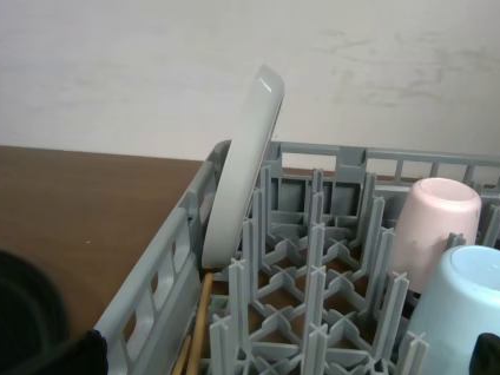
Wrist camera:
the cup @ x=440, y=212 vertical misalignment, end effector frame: 2in down
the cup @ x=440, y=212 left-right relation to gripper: right
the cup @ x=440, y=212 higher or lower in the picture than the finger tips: higher
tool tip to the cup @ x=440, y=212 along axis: 8in
